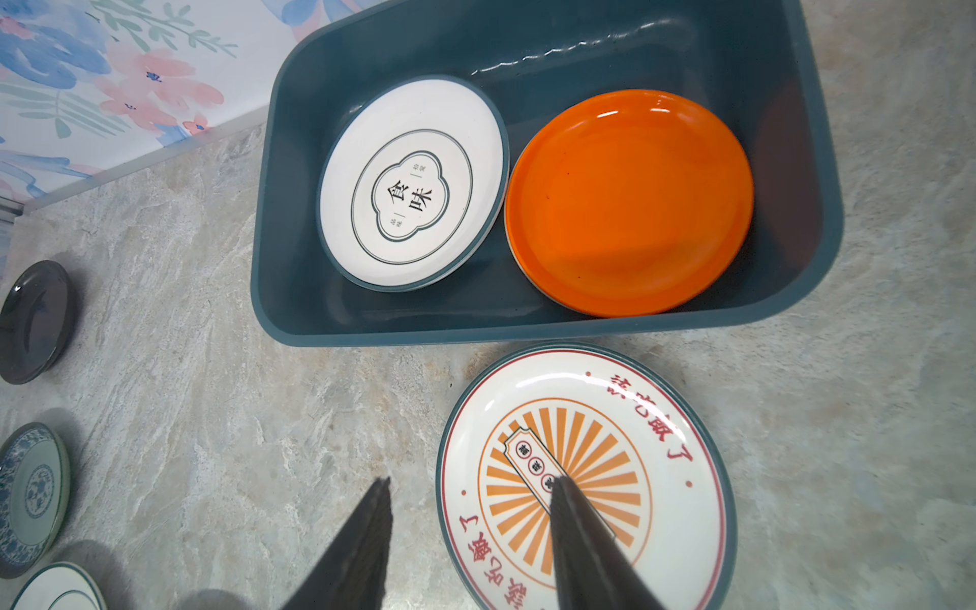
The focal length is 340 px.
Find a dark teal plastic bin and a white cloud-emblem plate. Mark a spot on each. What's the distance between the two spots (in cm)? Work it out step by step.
Dark teal plastic bin: pixel (285, 211), depth ≈ 28.7 cm
White cloud-emblem plate: pixel (412, 189), depth ≈ 29.3 cm
Difference across the image ≈ 10.7 cm
Depth difference = 29.3 - 28.7 = 0.6 cm
Distance = √(difference across the image² + depth difference²) = √(10.7² + 0.6²) = 10.7 cm
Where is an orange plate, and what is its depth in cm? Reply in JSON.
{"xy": [628, 201], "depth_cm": 23.7}
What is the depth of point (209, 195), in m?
0.403
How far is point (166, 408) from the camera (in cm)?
36.4
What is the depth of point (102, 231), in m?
0.458
